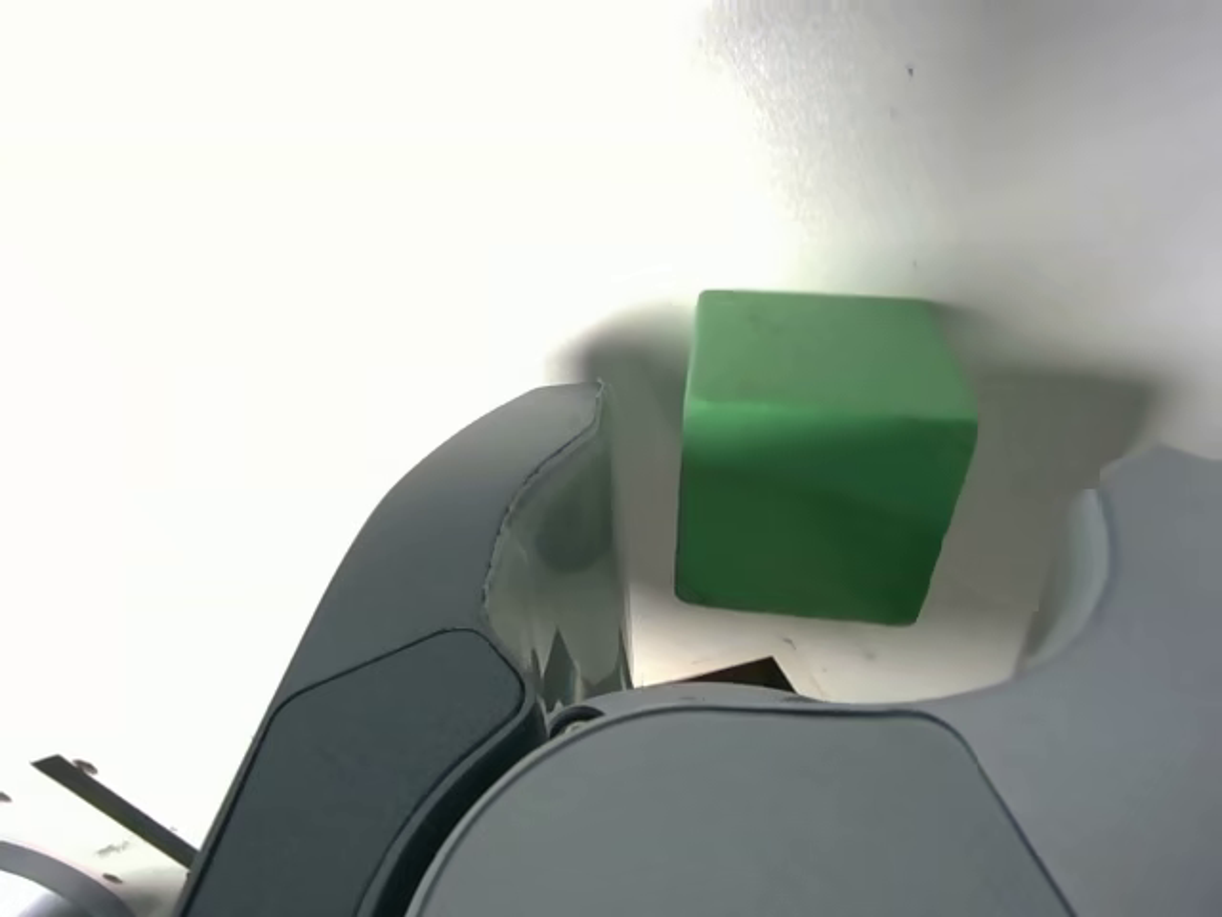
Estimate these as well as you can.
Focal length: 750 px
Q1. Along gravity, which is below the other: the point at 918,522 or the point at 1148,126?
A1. The point at 1148,126

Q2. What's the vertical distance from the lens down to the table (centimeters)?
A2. 13.1 cm

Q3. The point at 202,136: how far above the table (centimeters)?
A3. 0.0 cm

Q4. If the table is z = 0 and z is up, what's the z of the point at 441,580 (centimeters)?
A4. 7.5 cm

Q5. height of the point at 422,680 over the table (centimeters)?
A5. 8.8 cm

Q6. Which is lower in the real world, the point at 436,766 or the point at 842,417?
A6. The point at 842,417

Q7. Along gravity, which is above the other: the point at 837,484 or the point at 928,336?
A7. The point at 837,484

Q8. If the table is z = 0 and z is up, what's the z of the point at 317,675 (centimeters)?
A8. 8.8 cm

